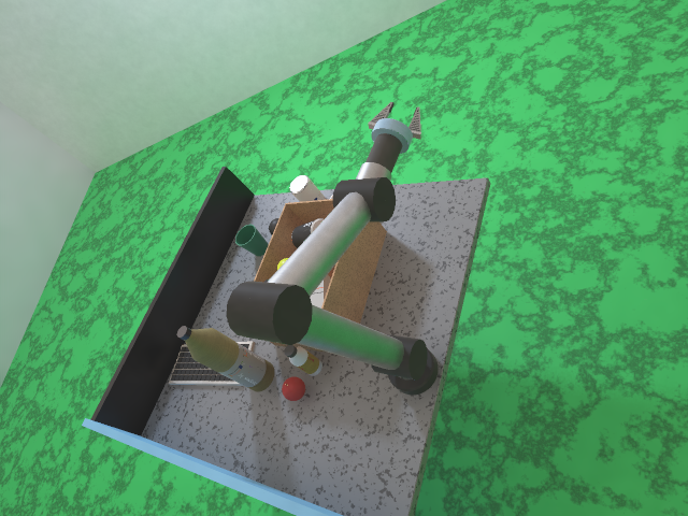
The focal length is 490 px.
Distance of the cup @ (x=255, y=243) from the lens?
1.6 m

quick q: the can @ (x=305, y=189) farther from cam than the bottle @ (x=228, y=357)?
Yes

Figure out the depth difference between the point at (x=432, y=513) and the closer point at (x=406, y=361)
0.7 m

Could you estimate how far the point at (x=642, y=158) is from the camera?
2.0 m

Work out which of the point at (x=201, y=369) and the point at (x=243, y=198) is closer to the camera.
The point at (x=201, y=369)

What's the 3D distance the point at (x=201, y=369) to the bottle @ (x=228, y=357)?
0.3 m

